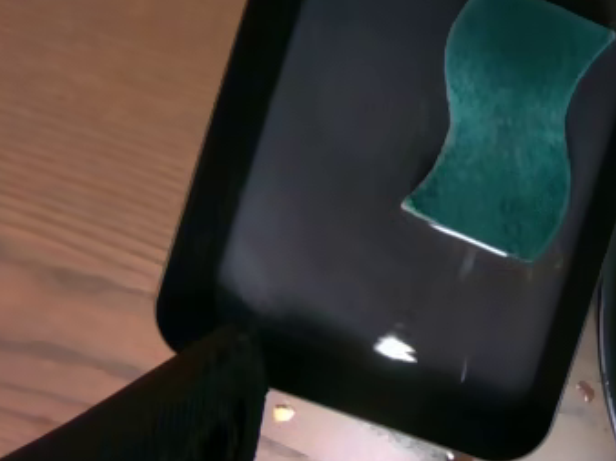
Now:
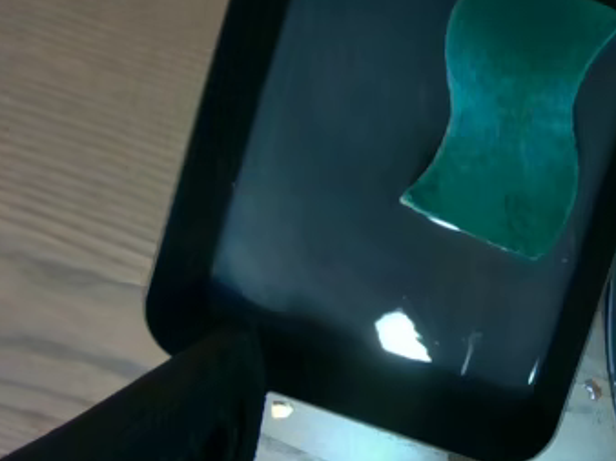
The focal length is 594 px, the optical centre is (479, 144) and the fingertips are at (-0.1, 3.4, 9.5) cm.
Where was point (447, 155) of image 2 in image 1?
[446, 163]
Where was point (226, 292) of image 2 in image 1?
[230, 299]
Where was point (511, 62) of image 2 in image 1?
[506, 75]
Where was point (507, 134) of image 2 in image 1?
[503, 142]
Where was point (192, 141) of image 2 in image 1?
[204, 151]
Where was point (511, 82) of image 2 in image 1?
[507, 94]
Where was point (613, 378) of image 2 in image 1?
[605, 378]
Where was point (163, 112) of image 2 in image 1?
[175, 124]
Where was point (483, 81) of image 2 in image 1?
[481, 92]
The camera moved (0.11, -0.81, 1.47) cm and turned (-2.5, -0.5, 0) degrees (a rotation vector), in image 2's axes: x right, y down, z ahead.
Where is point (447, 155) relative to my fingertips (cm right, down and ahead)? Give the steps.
Same point in image 1: (446, 163)
Lens distortion: small
Without the rotation = (446, 163) rotated by (2.5, 0.5, 0) degrees = (451, 137)
Disparity in y = 137 − 155 = -18 px
Pixels from centre = 137 − 144 = -7 px
Depth = (focal length × move down − pixels from centre × move ahead) / disparity = (594 × (-0.81) − (-7) × 1.47) / (-18) = (-481.14 − (-10.29)) / (-18) = -470.85 / (-18) = 26.2 cm
Right of the camera = (x − centre x) × depth / focal length = (447 − 479) × 26.2 / 594 = -1.4 cm
Down from the camera = (y − centre y) × depth / focal length = (155 − 144) × 26.2 / 594 = 0.5 cm
From the fingertips = (right, down, depth) − fingertips = (-1.4, 0.5, 26.2) − (-0.1, 3.4, 9.5) = (-1.3, -2.9, 16.7) cm
Would the fingertips close on that exact spot? no
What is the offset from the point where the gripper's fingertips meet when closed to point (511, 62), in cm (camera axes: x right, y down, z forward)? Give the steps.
Same point in image 1: (506, 75)
Lens distortion: small
Without the rotation = (506, 75) rotated by (2.5, 0.5, 0) degrees = (511, 49)
Disparity in y = 49 − 62 = -13 px
Pixels from centre = 49 − 144 = -95 px
Depth = (focal length × move down − pixels from centre × move ahead) / disparity = (594 × (-0.81) − (-95) × 1.47) / (-13) = (-481.14 − (-139.65)) / (-13) = -341.49 / (-13) = 26.3 cm
Right of the camera = (x − centre x) × depth / focal length = (511 − 479) × 26.3 / 594 = 1.4 cm
Down from the camera = (y − centre y) × depth / focal length = (62 − 144) × 26.3 / 594 = -3.6 cm
From the fingertips = (right, down, depth) − fingertips = (1.4, -3.6, 26.3) − (-0.1, 3.4, 9.5) = (1.5, -7.0, 16.8) cm
Would the fingertips close on that exact spot? no
